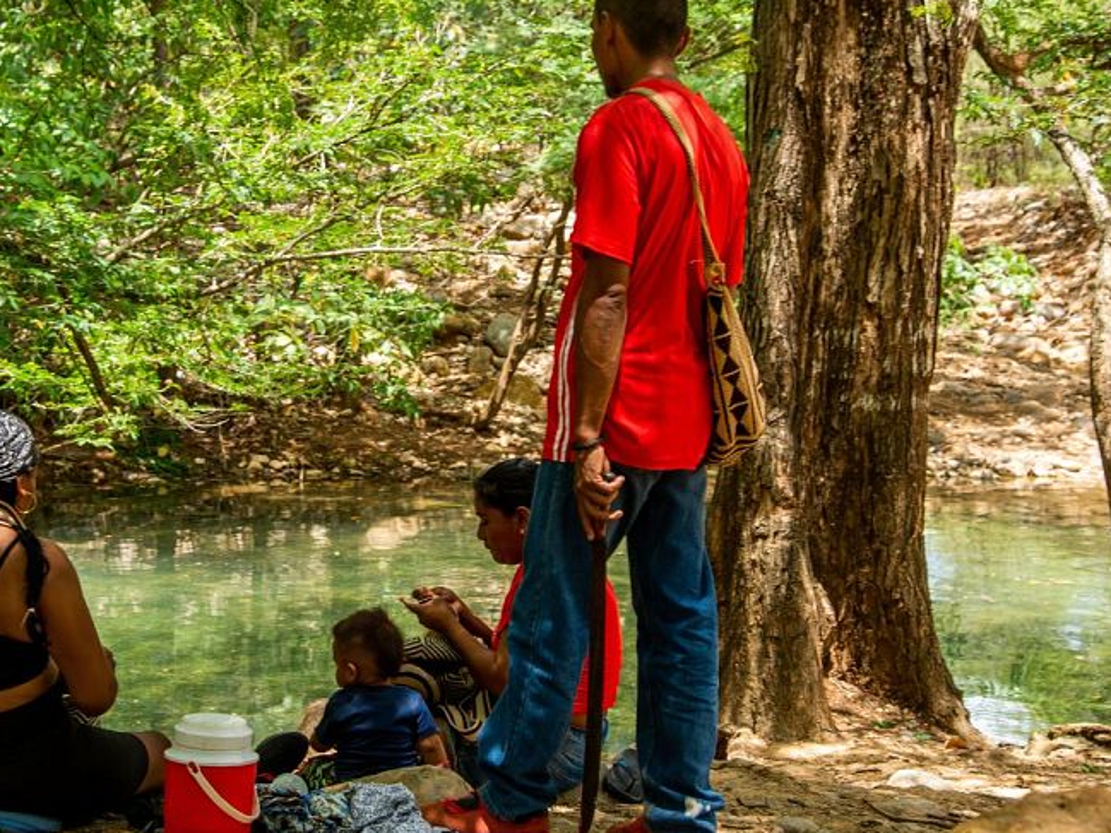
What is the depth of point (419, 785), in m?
3.748
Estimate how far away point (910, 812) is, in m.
4.070
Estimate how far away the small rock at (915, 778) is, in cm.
464.1
